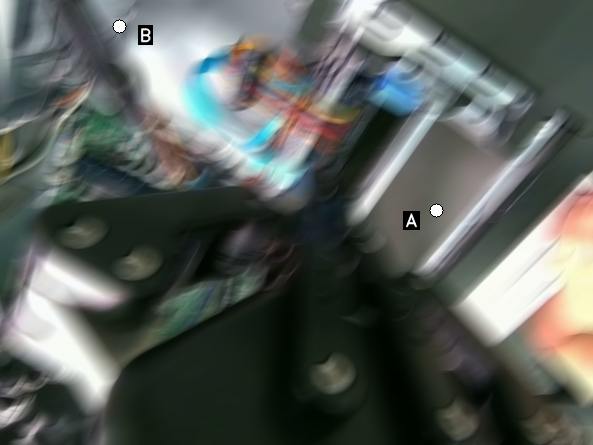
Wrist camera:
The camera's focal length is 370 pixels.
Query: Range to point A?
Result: 22.1 cm
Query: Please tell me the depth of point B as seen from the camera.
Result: 26.1 cm
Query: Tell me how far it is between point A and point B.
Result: 25.4 cm
